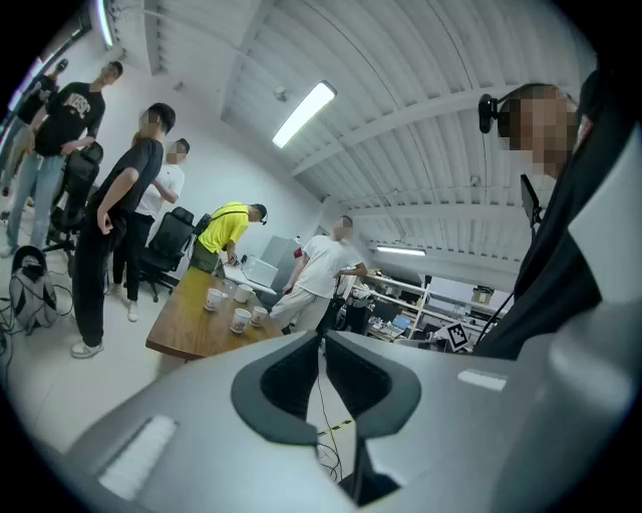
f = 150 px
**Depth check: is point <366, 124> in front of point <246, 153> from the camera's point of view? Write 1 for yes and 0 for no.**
1

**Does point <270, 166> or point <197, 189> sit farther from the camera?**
point <270, 166>

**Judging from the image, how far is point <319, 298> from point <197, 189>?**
approximately 2.40 m

